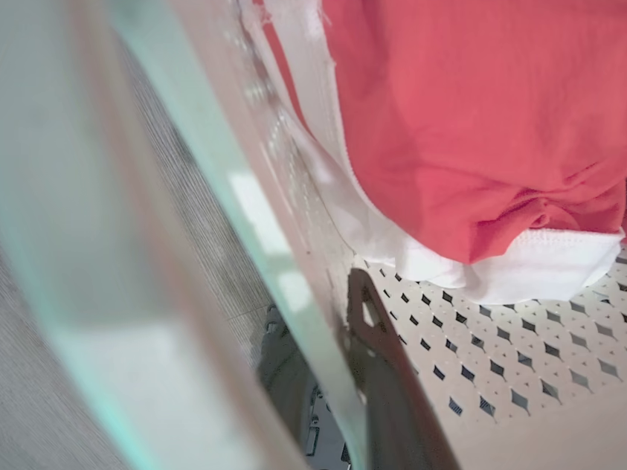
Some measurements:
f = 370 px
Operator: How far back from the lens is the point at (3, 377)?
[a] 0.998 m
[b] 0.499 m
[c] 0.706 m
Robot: b
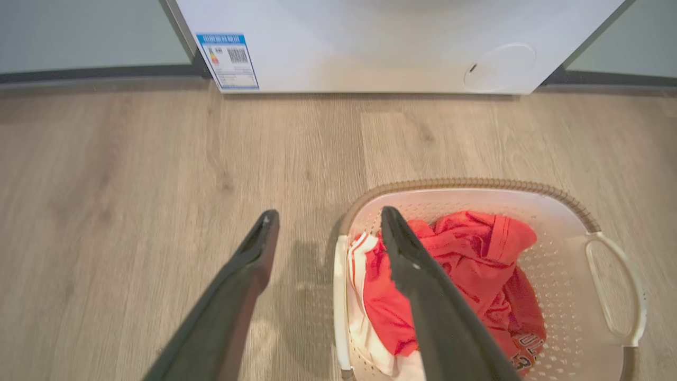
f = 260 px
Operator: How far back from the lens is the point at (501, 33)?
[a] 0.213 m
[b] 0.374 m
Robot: b
